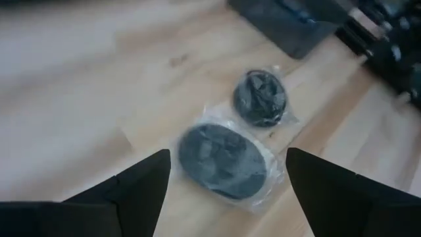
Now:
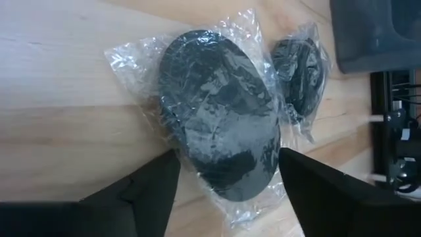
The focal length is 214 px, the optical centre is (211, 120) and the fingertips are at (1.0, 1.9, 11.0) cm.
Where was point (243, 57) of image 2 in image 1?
[213, 128]
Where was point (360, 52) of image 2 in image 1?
[299, 42]
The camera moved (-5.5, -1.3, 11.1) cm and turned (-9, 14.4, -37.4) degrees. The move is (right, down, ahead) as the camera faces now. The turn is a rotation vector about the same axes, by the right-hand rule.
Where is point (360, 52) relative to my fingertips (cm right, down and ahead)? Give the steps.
Match in image 1: (299, 42)
Lens distortion: small
Corrected for the turn = (299, 42) rotated by (9, -14.4, 37.4) degrees = (284, 65)
Shift in x = 284 − 360 = -76 px
Pixels from centre = 284 − 211 = 73 px
Depth = (focal length × move right − pixels from centre × move ahead) ÷ shift = (214 × (-5.5) − 73 × 11.1) ÷ (-76) = (-1177 − 810.3) ÷ (-76) = -1987.3 ÷ (-76) = 26.1 cm
Right of the camera ≈ 18.3 cm
Down from the camera ≈ -8.5 cm
Offset = (right, down, depth) − fingertips = (18.3, -8.5, 26.1) − (1.0, 1.9, 11.0) = (17.3, -10.4, 15.1) cm
Would the fingertips close on that exact spot? no
